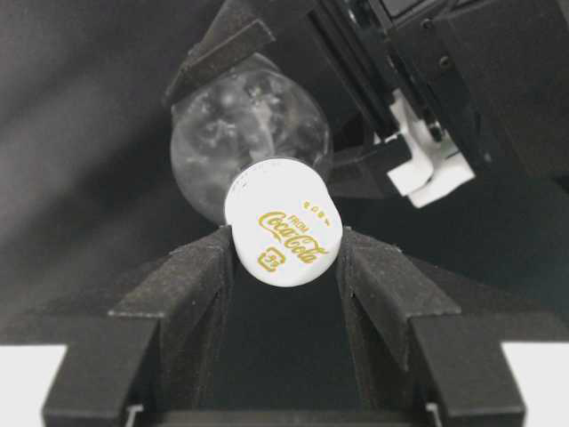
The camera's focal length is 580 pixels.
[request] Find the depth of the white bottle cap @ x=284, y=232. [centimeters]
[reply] approx. 17.4 centimeters
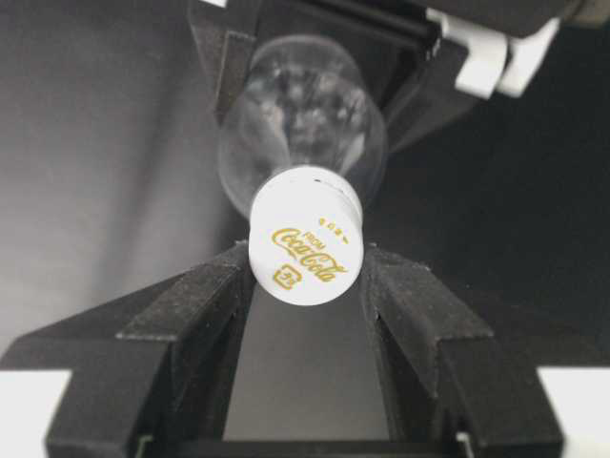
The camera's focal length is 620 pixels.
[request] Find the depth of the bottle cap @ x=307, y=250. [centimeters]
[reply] approx. 17.6 centimeters
